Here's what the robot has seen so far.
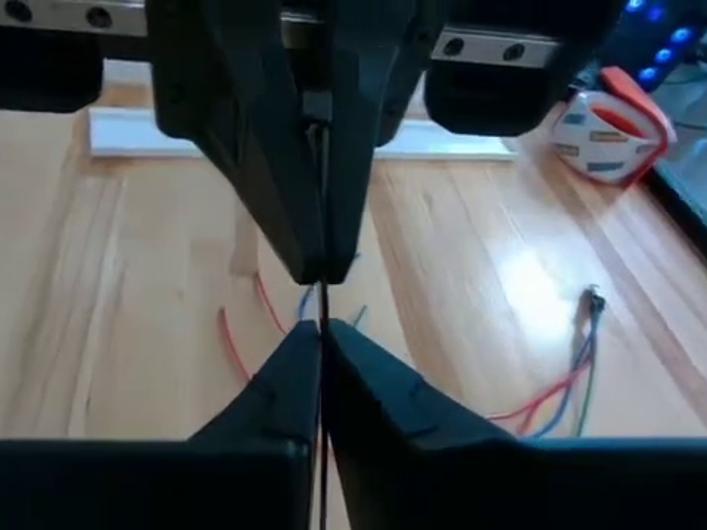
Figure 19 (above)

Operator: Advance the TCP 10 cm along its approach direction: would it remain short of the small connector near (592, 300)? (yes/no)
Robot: yes
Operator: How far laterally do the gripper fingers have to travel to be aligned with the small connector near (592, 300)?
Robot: right by 21.9 cm
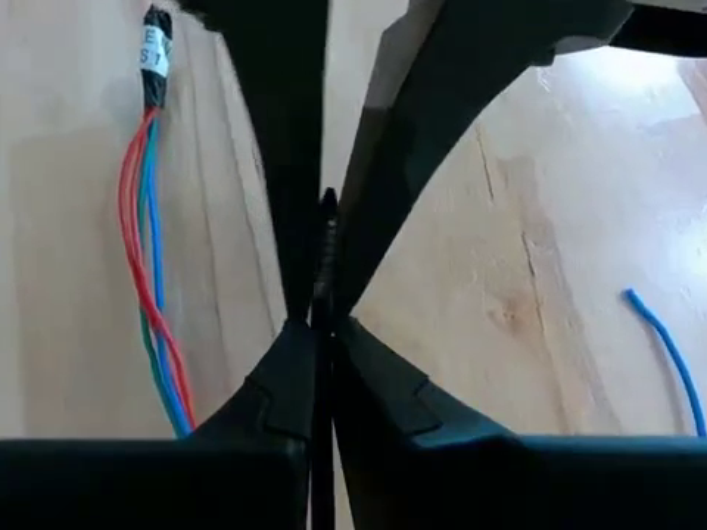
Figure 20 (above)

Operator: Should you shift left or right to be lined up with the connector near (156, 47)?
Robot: left
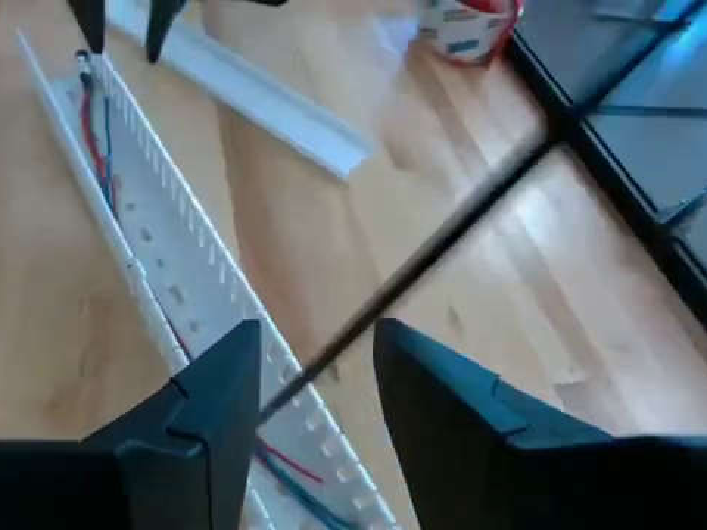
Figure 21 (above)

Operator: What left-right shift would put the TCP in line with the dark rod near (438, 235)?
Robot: right by 9.9 cm
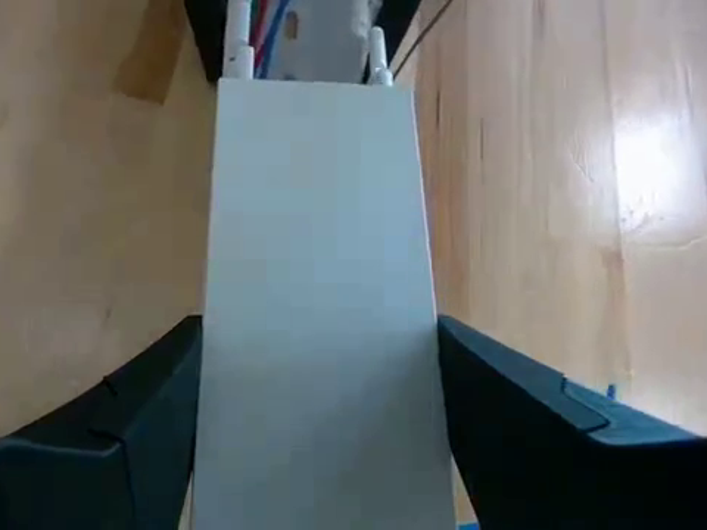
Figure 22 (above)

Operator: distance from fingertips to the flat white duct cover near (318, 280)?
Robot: 2.3 cm
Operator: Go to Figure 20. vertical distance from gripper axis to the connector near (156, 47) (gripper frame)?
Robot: up by 6.9 cm
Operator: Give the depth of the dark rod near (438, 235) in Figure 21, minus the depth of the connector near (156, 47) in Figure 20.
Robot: 17.5 cm
